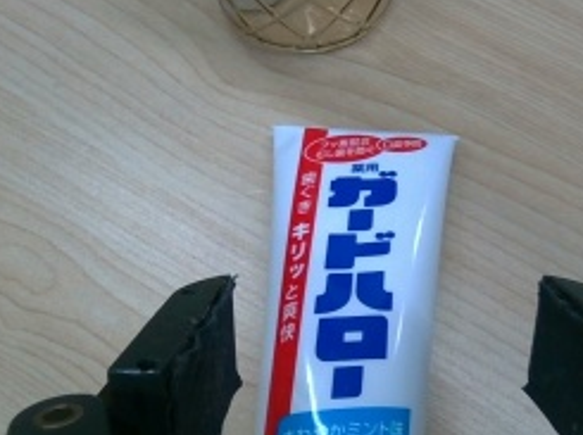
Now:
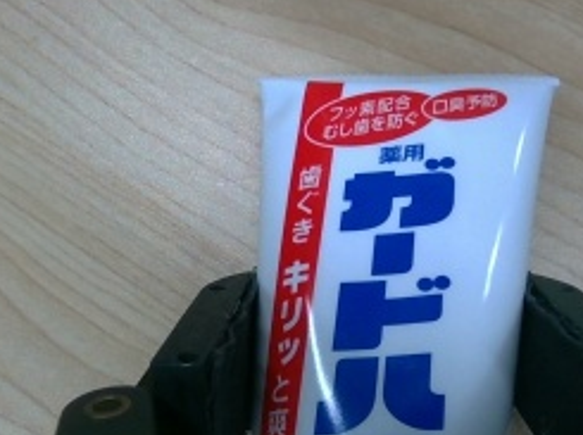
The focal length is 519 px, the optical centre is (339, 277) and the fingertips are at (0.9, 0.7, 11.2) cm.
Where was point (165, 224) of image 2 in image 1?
[198, 221]
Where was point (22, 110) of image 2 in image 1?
[99, 150]
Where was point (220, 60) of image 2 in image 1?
[236, 121]
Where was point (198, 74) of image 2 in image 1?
[222, 129]
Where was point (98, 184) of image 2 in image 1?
[152, 196]
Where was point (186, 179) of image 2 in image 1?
[214, 194]
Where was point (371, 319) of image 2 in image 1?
[348, 252]
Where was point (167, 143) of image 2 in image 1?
[201, 172]
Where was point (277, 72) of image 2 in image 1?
[280, 124]
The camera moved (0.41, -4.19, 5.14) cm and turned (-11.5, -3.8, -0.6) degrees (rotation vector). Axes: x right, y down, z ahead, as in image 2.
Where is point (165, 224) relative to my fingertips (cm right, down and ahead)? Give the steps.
Match in image 1: (198, 221)
Lens distortion: small
With the camera's turn undone = (198, 221) rotated by (11.5, 3.8, 0.6) degrees = (230, 112)
Parallax in y = 112 − 224 = -112 px
Pixels from centre = 112 − 277 = -165 px
Depth = (focal length × move down − pixels from centre × move ahead) / parallax = (519 × (-4.19) − (-165) × 5.14) / (-112) = (-2174.61 − (-848.1)) / (-112) = -1326.51 / (-112) = 11.8 cm
Right of the camera = (x − centre x) × depth / focal length = (165 − 339) × 11.8 / 519 = -4.0 cm
Down from the camera = (y − centre y) × depth / focal length = (224 − 277) × 11.8 / 519 = -1.2 cm
Offset = (right, down, depth) − fingertips = (-4.0, -1.2, 11.8) − (0.9, 0.7, 11.2) = (-4.9, -1.9, 0.6) cm
Would the fingertips close on that exact spot? maybe
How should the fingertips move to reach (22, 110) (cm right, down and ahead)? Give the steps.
Match in image 1: (99, 150)
Lens distortion: small
With the camera's turn undone = (99, 150) rotated by (11.5, 3.8, 0.6) degrees = (126, 35)
Parallax in x = 126 − 22 = 104 px
Pixels from centre = 126 − 339 = -213 px
Depth = (focal length × move right − pixels from centre × move ahead) / parallax = (519 × 0.41 − (-213) × 5.14) / 104 = (212.79 − (-1094.82)) / 104 = 1307.61 / 104 = 12.6 cm
Right of the camera = (x − centre x) × depth / focal length = (22 − 339) × 12.6 / 519 = -7.7 cm
Down from the camera = (y − centre y) × depth / focal length = (110 − 277) × 12.6 / 519 = -4.1 cm
Offset = (right, down, depth) − fingertips = (-7.7, -4.1, 12.6) − (0.9, 0.7, 11.2) = (-8.6, -4.8, 1.4) cm
Would the fingertips close on that exact spot? no
